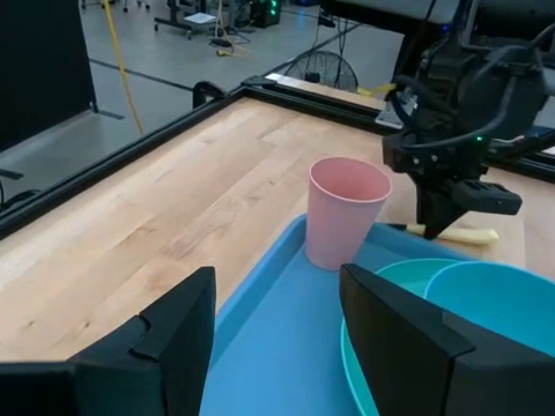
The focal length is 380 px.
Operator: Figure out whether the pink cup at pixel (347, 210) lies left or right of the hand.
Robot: Right
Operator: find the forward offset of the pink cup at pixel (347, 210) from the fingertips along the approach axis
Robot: Approximately 0.246 m
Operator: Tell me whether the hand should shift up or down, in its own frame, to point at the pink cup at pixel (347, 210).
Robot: Down
